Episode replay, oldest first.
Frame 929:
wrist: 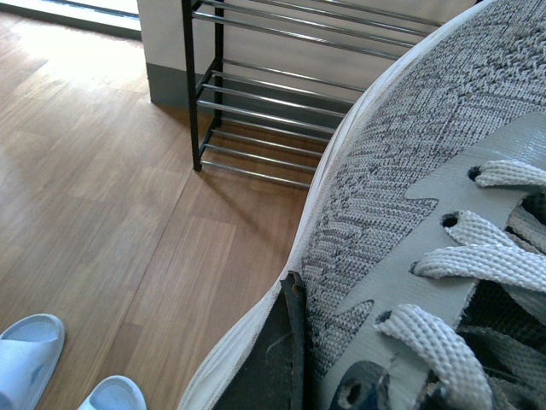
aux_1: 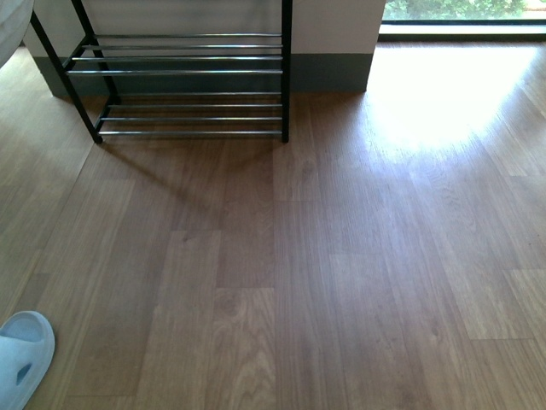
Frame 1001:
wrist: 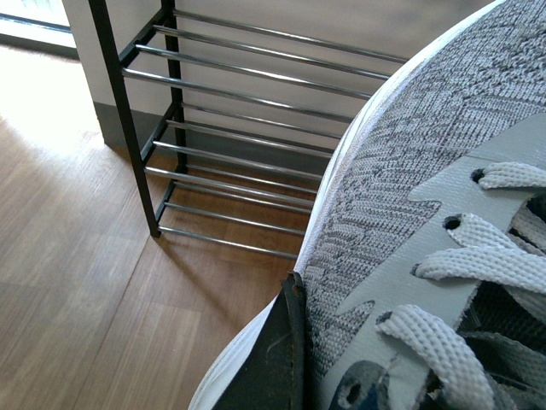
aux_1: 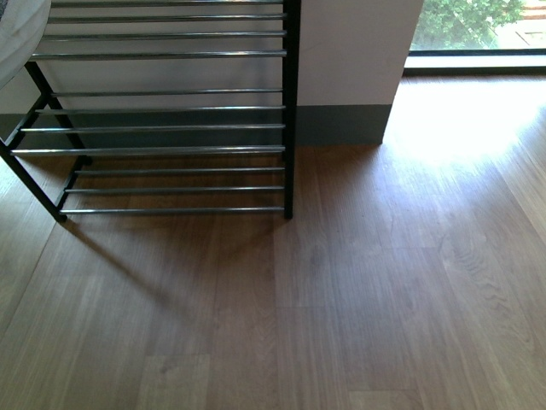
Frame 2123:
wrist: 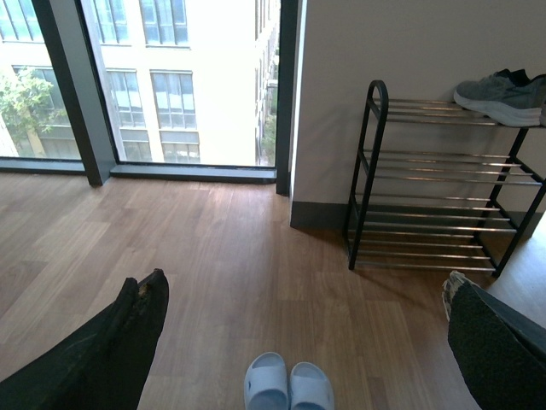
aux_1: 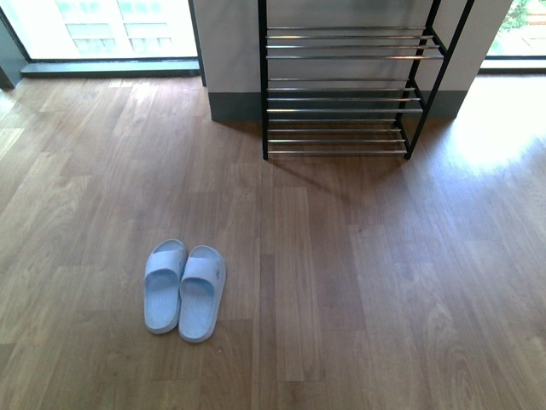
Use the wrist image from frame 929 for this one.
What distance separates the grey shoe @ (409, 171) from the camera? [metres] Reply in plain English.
Close to 0.084 m.
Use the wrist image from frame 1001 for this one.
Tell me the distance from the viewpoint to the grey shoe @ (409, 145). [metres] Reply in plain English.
The depth is 0.090 m.
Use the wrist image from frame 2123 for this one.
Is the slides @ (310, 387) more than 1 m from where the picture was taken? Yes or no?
No.
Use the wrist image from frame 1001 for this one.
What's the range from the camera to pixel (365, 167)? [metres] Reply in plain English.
Approximately 0.097 m.
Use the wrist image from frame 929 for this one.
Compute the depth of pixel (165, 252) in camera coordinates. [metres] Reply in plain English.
Looks like 0.657 m.
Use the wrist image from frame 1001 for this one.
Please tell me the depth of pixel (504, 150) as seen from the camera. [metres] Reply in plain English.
About 0.074 m.
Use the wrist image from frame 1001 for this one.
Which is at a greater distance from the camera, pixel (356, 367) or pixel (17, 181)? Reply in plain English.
It's pixel (17, 181).
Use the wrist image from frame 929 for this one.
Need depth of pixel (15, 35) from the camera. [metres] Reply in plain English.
The camera is 1.094 m from pixel (15, 35).
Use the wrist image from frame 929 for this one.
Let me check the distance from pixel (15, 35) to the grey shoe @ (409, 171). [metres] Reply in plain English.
1.439 m or so.
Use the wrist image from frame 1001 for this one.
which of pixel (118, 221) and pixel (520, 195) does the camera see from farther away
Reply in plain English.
The more distant is pixel (118, 221).
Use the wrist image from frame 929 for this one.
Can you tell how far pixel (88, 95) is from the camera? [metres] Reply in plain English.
Looks like 0.940 m.
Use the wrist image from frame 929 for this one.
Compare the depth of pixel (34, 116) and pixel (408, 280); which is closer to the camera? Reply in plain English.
pixel (408, 280)
